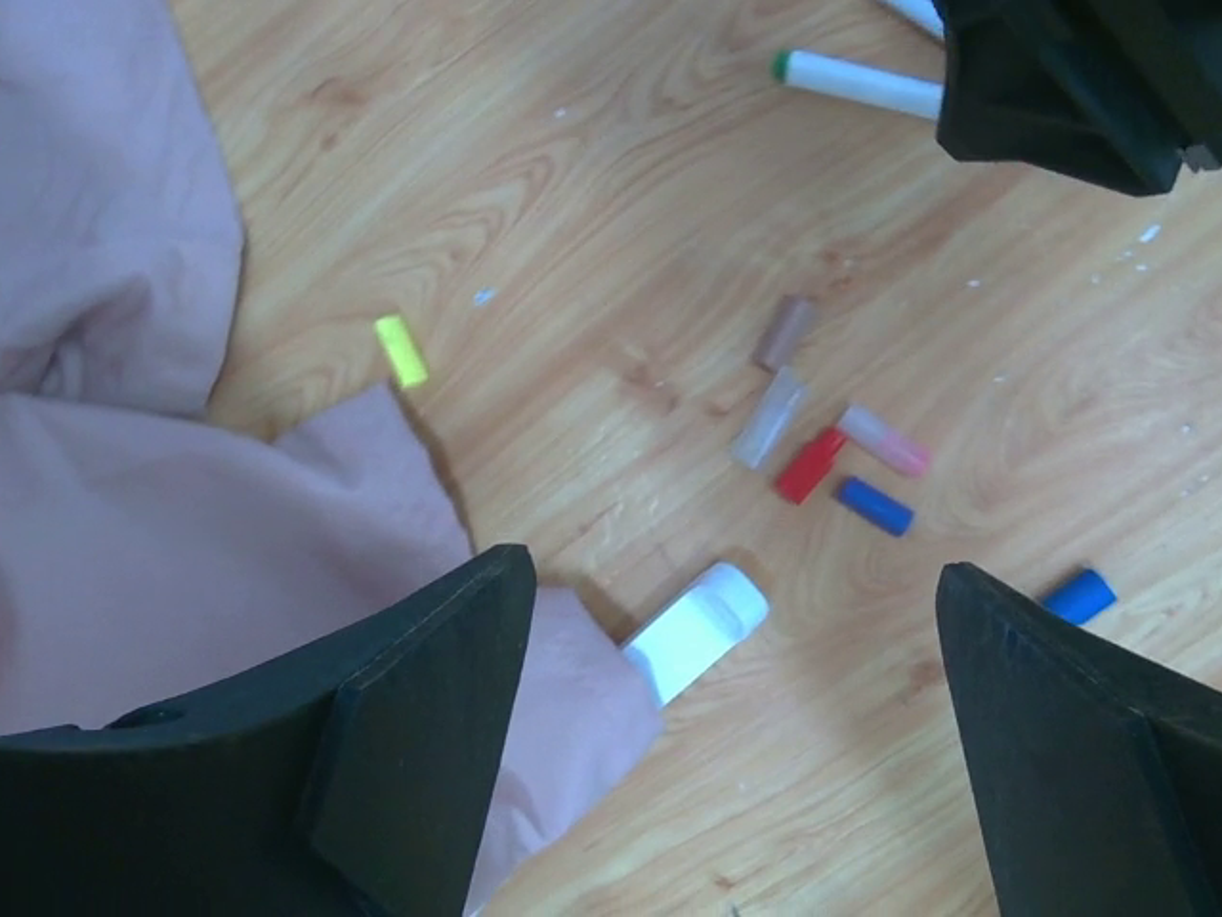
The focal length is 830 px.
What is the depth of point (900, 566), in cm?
34.4
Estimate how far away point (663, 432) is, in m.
0.349
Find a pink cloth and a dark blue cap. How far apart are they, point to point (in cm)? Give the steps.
Pink cloth: at (144, 549), depth ≈ 33.8 cm
Dark blue cap: at (863, 497), depth ≈ 33.5 cm
Offset in the image plane ≈ 29.8 cm
Depth offset = 33.8 - 33.5 = 0.3 cm
Distance = sqrt(offset in the image plane^2 + depth offset^2) = sqrt(29.8^2 + 0.3^2) = 29.8 cm
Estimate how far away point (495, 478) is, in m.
0.357
